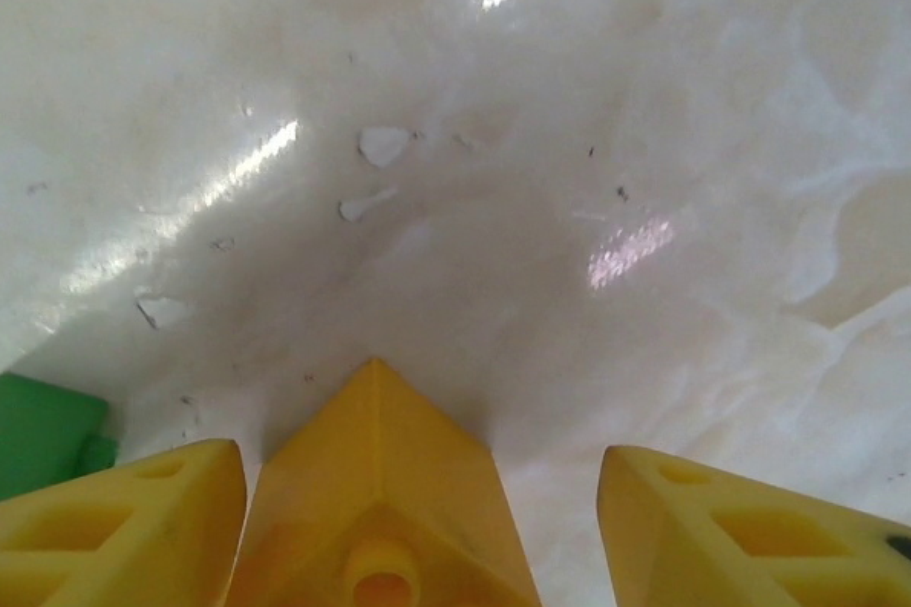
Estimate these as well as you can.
fingertip-to-green brick at pixel (14, 440) lateral offset (mm; count right as positive): -65
the green brick at pixel (14, 440) offset above or below gripper aim (wrist camera) (mm; use signs: + is up): 4
fingertips to the yellow-orange brick at pixel (374, 526) (mm): 22
viewer distance to the green brick at pixel (14, 440) (mm): 94
